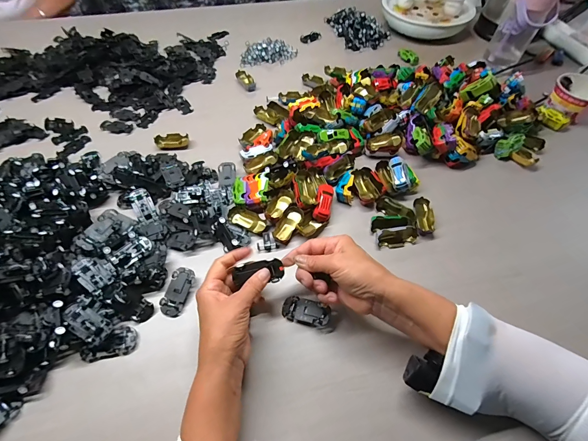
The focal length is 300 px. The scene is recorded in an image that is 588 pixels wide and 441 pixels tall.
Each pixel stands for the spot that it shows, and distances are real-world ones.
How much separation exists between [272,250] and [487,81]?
52.3 centimetres

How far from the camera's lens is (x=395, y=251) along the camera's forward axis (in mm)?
475

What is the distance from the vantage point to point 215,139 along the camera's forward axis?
2.010ft

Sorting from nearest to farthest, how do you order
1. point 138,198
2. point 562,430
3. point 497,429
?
point 562,430 < point 497,429 < point 138,198

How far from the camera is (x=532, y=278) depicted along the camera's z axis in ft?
1.711

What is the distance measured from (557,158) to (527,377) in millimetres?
468

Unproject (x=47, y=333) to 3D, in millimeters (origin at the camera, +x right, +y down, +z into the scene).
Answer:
(-296, 136, 361)

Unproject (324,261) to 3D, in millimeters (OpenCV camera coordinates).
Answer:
(36, 49, 353)

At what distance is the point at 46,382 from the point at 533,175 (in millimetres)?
825

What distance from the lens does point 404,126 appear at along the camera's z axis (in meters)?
0.602

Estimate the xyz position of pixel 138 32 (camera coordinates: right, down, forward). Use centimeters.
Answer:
(-43.9, -53.0, 84.9)

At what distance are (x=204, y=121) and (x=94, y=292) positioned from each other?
0.404m

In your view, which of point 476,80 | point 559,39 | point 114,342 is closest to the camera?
point 114,342

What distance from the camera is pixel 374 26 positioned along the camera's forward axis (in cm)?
82.3

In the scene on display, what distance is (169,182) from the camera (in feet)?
1.651

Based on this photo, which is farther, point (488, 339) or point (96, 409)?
point (96, 409)

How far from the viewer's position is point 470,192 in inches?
22.69

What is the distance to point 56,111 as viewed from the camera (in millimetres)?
647

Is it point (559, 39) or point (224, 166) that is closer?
point (224, 166)

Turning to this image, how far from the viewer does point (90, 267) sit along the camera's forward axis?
1.344ft

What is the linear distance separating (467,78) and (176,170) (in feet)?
2.030

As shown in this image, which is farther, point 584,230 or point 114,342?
point 584,230

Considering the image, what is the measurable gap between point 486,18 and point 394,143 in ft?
1.939
